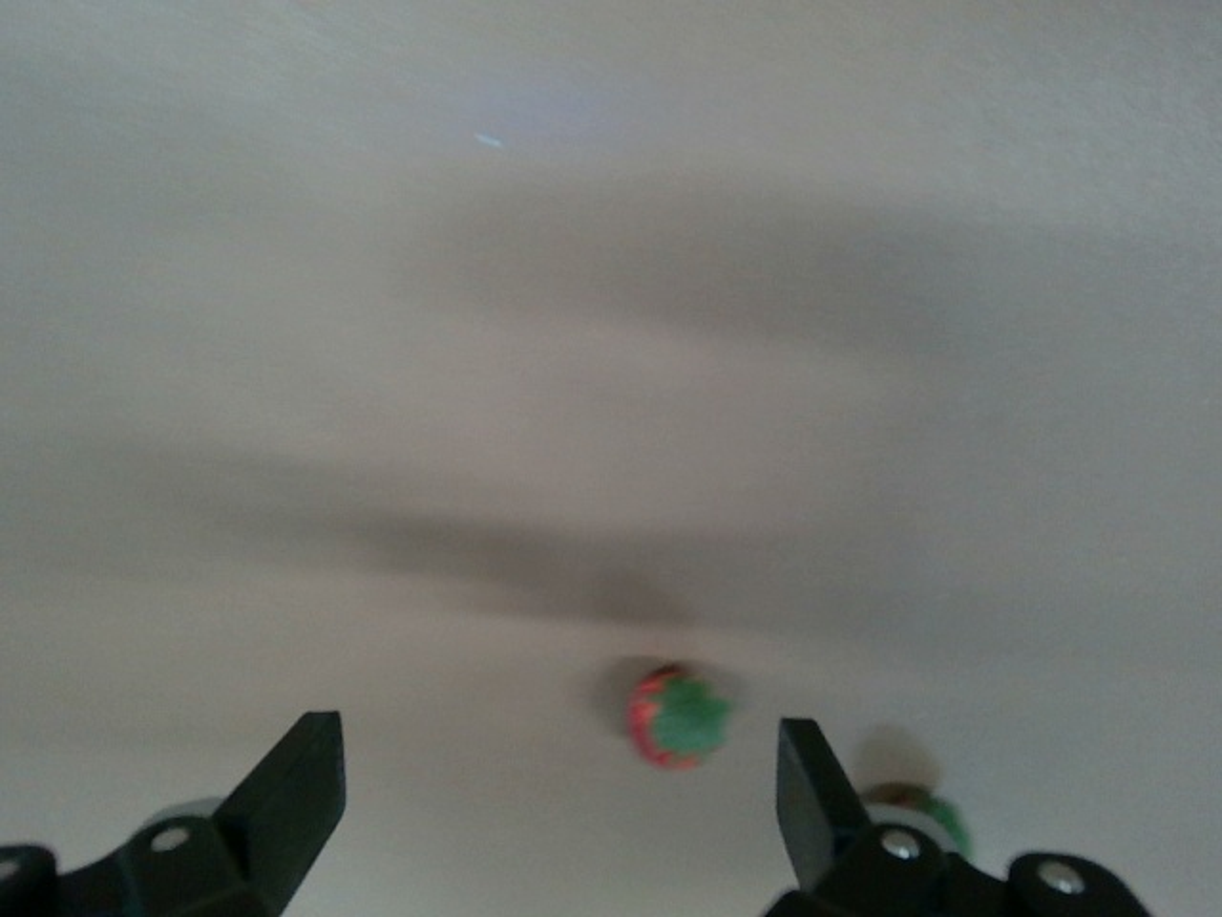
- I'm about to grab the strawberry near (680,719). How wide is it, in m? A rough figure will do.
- Around 0.03m.
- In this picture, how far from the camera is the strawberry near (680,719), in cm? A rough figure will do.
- Around 23cm.
